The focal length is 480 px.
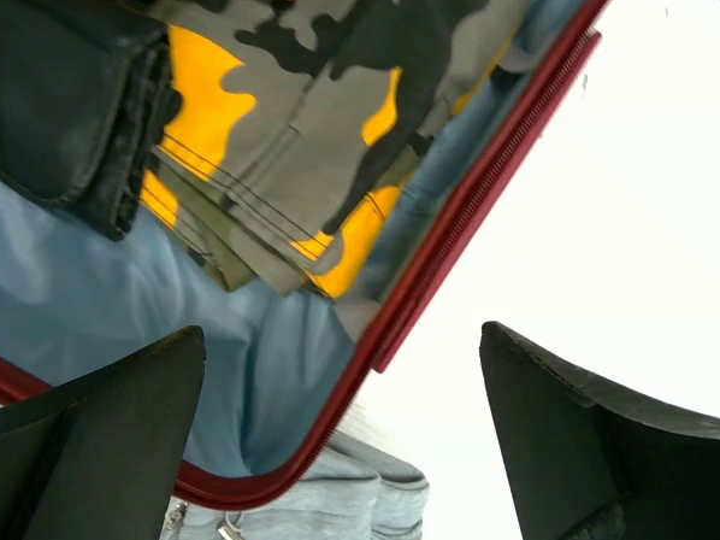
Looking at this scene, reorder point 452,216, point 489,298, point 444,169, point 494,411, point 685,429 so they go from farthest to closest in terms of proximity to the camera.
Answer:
point 489,298, point 444,169, point 452,216, point 494,411, point 685,429

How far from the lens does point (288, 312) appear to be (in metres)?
0.307

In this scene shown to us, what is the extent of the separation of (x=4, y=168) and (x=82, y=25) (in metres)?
0.088

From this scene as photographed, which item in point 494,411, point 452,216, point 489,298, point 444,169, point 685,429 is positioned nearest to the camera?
point 685,429

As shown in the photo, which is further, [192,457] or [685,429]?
[192,457]

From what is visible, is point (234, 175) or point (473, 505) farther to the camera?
point (473, 505)

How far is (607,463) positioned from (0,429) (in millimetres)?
93

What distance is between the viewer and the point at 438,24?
0.246 meters

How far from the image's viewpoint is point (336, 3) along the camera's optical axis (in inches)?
10.14

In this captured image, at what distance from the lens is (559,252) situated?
1.179 feet

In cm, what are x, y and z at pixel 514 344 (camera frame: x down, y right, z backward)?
(1.9, 3.9, -11.9)

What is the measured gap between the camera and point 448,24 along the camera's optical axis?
0.247 meters

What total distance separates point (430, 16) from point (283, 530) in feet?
1.085

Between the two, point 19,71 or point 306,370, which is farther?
point 306,370

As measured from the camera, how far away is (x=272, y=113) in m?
0.248

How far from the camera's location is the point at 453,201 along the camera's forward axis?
226 millimetres

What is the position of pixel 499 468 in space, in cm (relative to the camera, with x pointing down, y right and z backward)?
(15.3, 10.8, -36.6)

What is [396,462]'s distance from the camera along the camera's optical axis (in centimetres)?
35.3

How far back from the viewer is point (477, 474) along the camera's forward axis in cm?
36.5

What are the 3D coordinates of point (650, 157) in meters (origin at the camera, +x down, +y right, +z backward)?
(-0.086, 0.223, -0.362)

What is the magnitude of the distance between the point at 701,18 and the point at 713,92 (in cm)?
5.5

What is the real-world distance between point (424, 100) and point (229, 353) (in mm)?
201

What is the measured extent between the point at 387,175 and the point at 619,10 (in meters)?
0.256
